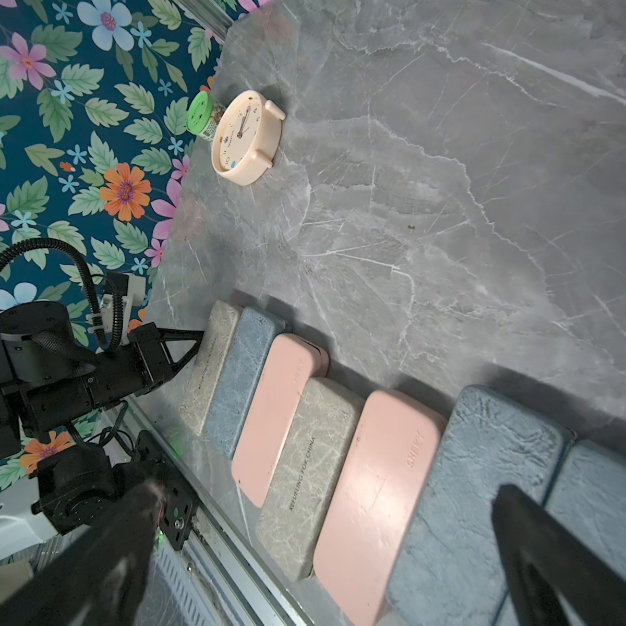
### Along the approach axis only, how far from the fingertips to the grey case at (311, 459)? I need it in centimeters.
roughly 16.6cm

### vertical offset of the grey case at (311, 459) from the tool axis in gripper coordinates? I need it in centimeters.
17.2cm down

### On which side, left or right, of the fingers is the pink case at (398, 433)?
right

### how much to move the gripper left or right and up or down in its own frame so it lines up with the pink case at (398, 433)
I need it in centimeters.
6.8cm to the right, then 11.7cm down

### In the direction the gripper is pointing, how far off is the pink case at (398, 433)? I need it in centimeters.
roughly 14.1cm

